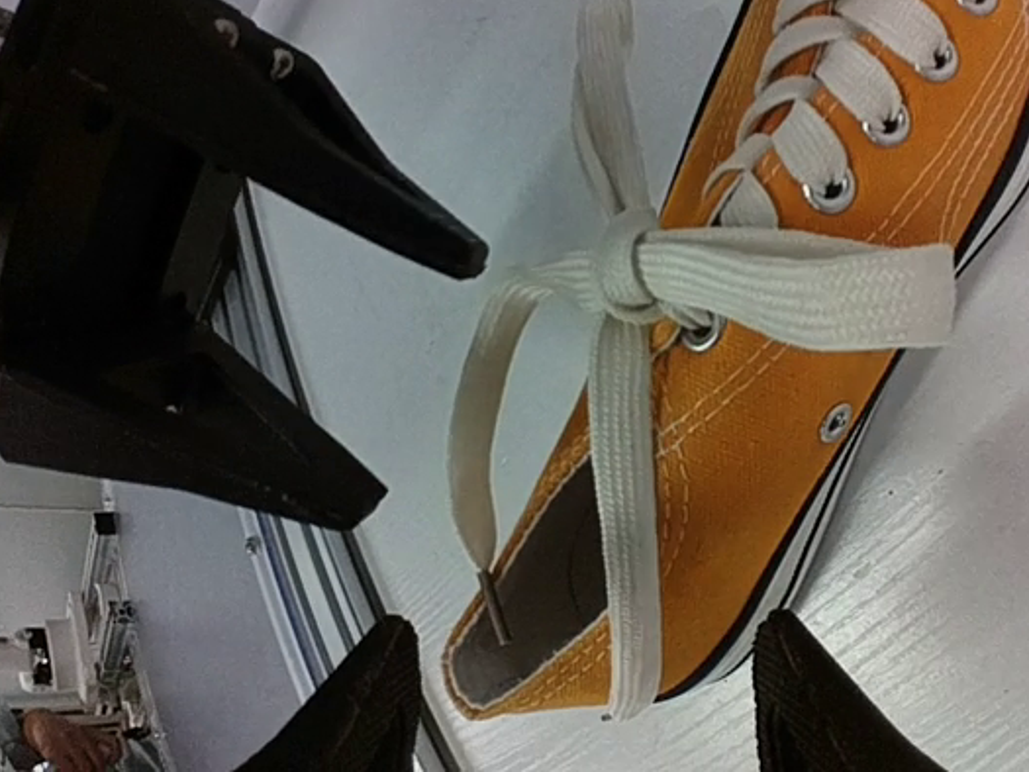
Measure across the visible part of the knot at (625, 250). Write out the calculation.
Real size ≈ 1.9 cm
Edge pixels: (625, 210), (627, 322)
Apparent size = √((627 − 625)² + (322 − 210)²) = 112 px
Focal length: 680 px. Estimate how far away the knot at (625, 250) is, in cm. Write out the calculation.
Distance from the camera = focal length × real size ÷ apparent size = 680 × 1.9 ÷ 112 = 11.5 cm
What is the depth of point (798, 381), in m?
0.115
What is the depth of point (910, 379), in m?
0.150
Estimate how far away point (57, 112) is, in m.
0.090
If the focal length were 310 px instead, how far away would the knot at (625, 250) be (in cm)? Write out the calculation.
Distance from the camera = focal length × real size ÷ apparent size = 310 × 1.9 ÷ 112 = 5.3 cm
